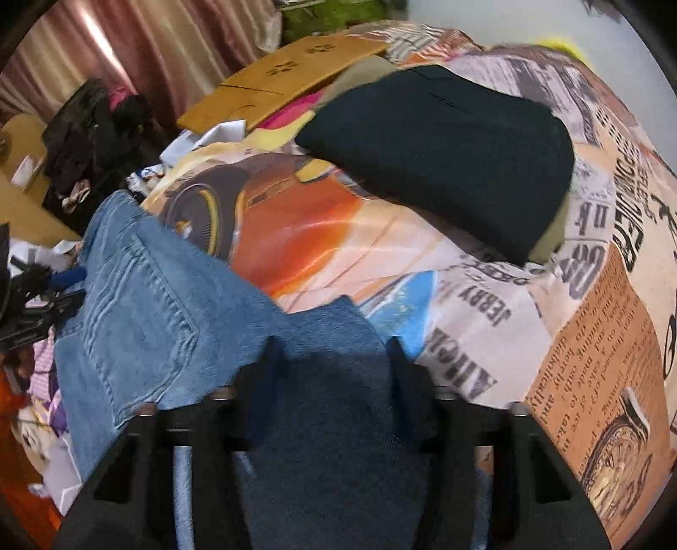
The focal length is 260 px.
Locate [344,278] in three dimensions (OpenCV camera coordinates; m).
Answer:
(0.009, -0.001, 0.176)

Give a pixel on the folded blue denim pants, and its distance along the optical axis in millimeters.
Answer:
(169, 322), 138 millimeters

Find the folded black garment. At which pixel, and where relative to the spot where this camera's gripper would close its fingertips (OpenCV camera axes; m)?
(444, 157), offset (0.085, -0.129, 0.040)

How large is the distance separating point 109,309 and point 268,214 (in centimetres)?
15.1

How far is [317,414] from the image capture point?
9.2 cm

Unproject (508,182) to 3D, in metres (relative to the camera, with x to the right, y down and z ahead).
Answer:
(0.125, -0.069, 0.145)

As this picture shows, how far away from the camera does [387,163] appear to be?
0.194 metres

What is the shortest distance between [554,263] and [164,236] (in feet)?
0.896

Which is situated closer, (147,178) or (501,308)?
(501,308)

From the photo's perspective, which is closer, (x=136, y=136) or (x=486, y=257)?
(x=486, y=257)

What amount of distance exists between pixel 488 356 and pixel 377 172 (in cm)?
16.3

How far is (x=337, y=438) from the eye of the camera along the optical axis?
8.6 centimetres

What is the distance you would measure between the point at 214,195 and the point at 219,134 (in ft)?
0.713

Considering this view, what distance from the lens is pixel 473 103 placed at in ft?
0.620

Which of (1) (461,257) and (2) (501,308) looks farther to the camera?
(1) (461,257)

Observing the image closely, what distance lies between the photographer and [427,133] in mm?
181

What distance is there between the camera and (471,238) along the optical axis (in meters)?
0.170

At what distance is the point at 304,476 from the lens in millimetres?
77

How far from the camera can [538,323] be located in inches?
4.28
